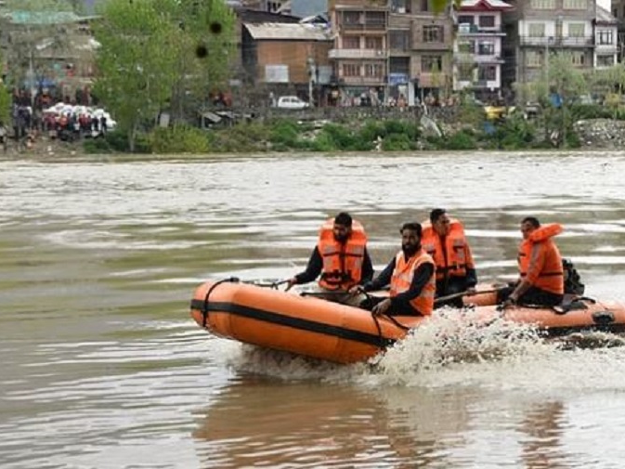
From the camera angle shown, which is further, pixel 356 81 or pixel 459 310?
pixel 356 81

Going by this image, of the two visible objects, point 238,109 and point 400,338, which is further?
point 238,109

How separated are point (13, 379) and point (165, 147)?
155 ft

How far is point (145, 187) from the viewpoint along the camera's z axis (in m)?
35.1

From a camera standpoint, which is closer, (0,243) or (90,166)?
(0,243)

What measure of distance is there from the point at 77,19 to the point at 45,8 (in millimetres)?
2801

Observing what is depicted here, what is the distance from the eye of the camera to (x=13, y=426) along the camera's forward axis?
924cm

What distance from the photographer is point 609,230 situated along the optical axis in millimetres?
22615

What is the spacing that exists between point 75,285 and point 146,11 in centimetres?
4331

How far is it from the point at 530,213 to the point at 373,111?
38849 millimetres

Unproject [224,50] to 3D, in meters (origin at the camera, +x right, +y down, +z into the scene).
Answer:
(-3.96, -8.26, 62.20)

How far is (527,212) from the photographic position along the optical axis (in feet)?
86.8

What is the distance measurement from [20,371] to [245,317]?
197 centimetres

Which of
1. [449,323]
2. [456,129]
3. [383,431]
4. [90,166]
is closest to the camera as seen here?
[383,431]

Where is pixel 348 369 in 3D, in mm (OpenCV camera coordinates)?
(280, 1040, 10668)

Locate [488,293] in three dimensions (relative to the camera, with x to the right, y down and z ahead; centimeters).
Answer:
(152, 51, 1194)

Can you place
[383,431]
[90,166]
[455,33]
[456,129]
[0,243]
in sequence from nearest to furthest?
[383,431] → [0,243] → [90,166] → [456,129] → [455,33]

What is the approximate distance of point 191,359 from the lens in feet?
37.5

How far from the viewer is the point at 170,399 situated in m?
10.1

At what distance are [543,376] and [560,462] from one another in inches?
88.8

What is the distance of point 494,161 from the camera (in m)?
48.9

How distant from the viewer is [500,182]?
3609 cm

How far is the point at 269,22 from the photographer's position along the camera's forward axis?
7538 cm
